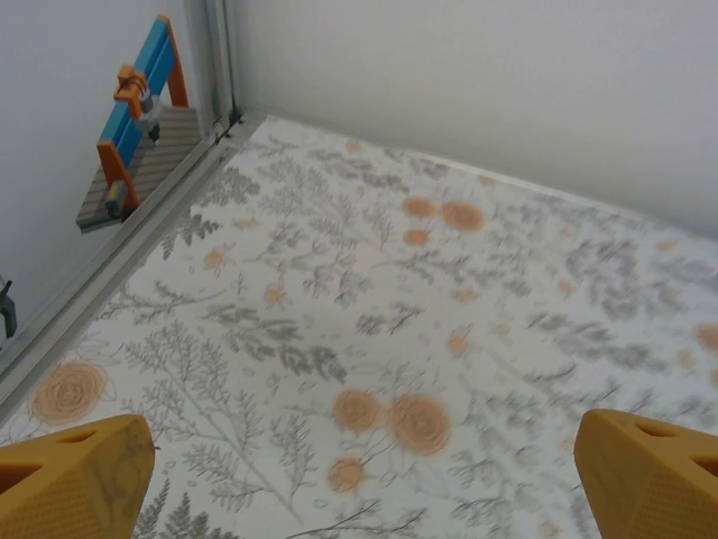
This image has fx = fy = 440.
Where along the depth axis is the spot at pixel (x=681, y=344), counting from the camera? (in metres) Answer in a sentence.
From the lens, the spot at pixel (x=681, y=344) is about 0.341 meters away.
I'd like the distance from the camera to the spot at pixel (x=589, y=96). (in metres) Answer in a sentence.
The spot at pixel (x=589, y=96) has a depth from the camera of 0.416 meters.
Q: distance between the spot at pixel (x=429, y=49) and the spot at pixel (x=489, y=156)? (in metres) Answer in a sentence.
In the real scene, the spot at pixel (x=429, y=49) and the spot at pixel (x=489, y=156) are separated by 0.134 meters, point to point.
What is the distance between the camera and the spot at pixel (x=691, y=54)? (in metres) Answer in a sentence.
The spot at pixel (x=691, y=54) appears at a camera distance of 0.368 meters.
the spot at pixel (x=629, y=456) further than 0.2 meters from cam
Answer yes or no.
no
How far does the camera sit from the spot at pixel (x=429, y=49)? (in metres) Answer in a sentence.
From the viewpoint of this photo, the spot at pixel (x=429, y=49) is 0.433 meters away.
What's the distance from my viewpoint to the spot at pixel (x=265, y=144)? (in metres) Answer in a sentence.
The picture puts the spot at pixel (x=265, y=144) at a depth of 0.448 meters.
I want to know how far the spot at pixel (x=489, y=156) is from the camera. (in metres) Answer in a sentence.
As far as I can tell, the spot at pixel (x=489, y=156) is 0.494 meters from the camera.
